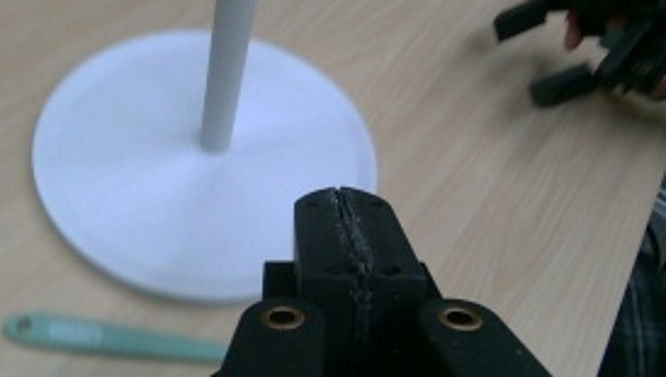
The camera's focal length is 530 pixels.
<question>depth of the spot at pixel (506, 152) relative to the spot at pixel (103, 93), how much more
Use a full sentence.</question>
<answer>Behind the spot at pixel (103, 93), at a greater camera distance, sits the spot at pixel (506, 152), by 7.8 centimeters.</answer>
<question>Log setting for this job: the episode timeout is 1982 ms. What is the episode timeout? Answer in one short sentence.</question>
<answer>The episode timeout is 1982 ms.</answer>
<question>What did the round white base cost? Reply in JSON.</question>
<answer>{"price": null, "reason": "can't tell from the photo"}</answer>
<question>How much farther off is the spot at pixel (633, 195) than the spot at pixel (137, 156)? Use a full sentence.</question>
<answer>The front-to-back separation from the spot at pixel (137, 156) back to the spot at pixel (633, 195) is 10.8 centimeters.</answer>
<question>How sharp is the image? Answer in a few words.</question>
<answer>Slightly blurry and low resolution.</answer>
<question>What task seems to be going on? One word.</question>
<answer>Manipulation</answer>
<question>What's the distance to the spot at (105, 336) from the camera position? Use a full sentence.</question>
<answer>The estimated depth of the spot at (105, 336) from the camera is 24.5 centimeters.</answer>
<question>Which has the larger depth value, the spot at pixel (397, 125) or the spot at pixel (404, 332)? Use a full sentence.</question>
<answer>Comparing the spot at pixel (404, 332) and the spot at pixel (397, 125), the more distant object is the spot at pixel (397, 125).</answer>
